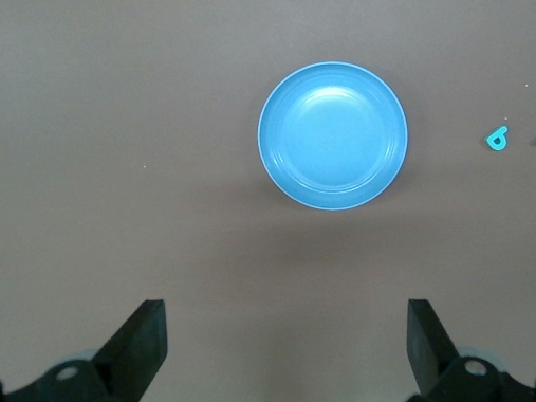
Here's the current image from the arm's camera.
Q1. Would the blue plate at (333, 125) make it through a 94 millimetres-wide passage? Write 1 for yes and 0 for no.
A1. 0

